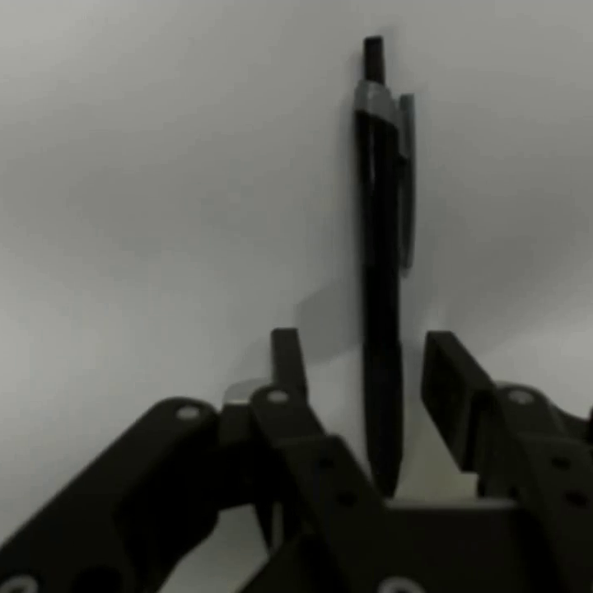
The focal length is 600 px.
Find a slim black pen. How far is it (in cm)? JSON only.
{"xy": [381, 287], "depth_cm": 16.7}
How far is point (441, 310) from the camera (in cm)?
17.7
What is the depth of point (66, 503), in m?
0.09
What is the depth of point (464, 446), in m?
0.14
